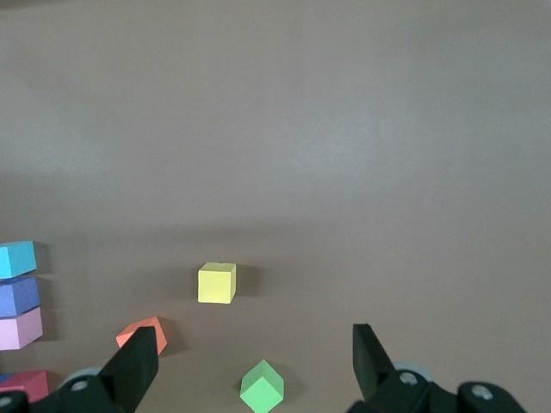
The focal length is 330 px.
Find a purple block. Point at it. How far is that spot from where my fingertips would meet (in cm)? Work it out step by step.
Where the fingertips would meet: pixel (255, 329), depth ≈ 16.4 cm
Purple block: pixel (20, 297), depth ≈ 63.2 cm
Forward = object depth - fingertip depth = 63.2 - 16.4 = 46.8 cm
Right of the fingertips ≈ -48.2 cm
Down from the fingertips ≈ 11.2 cm
Distance = √(forward² + right² + down²) = √(46.8² + (-48.2)² + 11.2²) = 68.1 cm
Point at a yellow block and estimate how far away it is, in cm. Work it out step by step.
Position in the image: (217, 275)
Edge pixels: (216, 302), (217, 262)
Apparent span = √((217 - 216)² + (302 - 262)²) = 40 px
True span ≈ 7.4 cm
Distance = focal length × true span / apparent span = 330 × 7.4 / 40 = 61.0 cm
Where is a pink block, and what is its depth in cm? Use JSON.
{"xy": [20, 330], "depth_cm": 62.8}
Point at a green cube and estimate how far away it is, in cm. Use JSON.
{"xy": [263, 385], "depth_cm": 61.9}
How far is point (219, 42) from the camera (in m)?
0.622
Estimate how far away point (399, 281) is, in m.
0.648
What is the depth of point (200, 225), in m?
0.653
